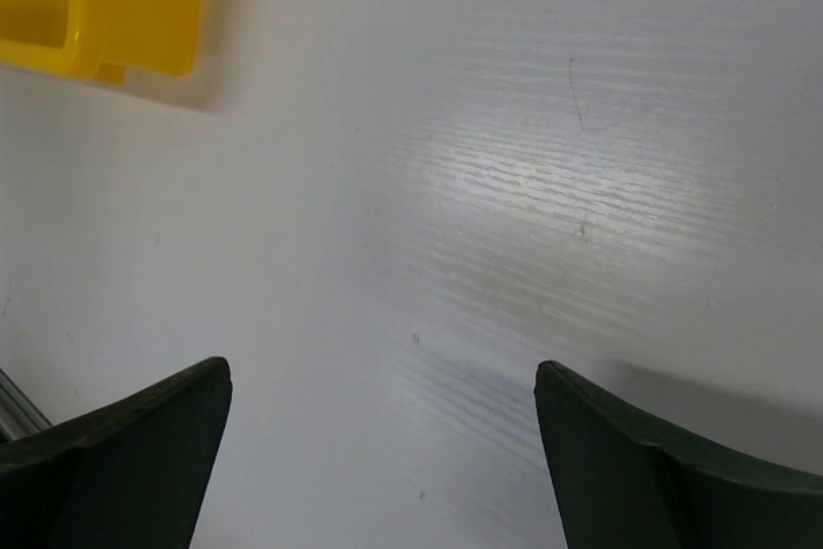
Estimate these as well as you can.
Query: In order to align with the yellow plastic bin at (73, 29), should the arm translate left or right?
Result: Left.
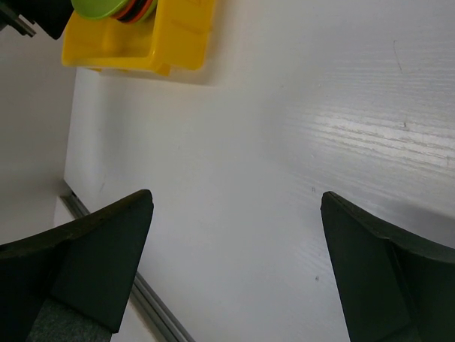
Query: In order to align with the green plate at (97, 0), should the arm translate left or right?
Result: Left.
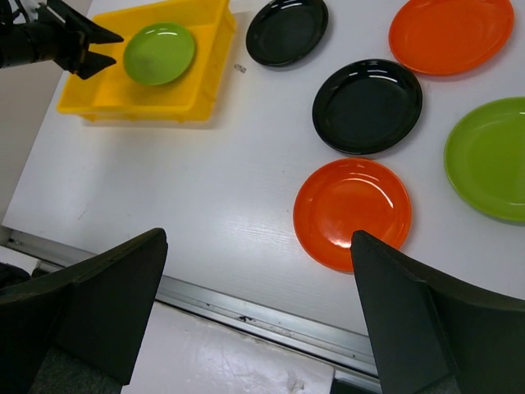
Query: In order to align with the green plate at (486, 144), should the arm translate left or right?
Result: Right.
